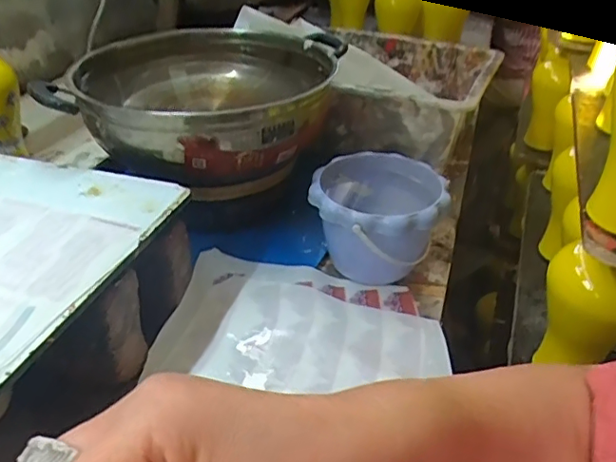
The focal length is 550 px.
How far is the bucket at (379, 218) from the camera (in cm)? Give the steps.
Opposite edges: (307, 200), (450, 200)
Actual size ≈ 18.6 cm
Size in the image = 450 − 307 = 143 px
Depth = focal length × actual size / size in the image = 550 × 18.6 / 143 = 71.5 cm
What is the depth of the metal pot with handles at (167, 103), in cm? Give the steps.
Opposite edges: (26, 89), (331, 89)
Actual size ≈ 43.2 cm
Size in the image = 331 − 26 = 305 px
Depth = focal length × actual size / size in the image = 550 × 43.2 / 305 = 77.9 cm
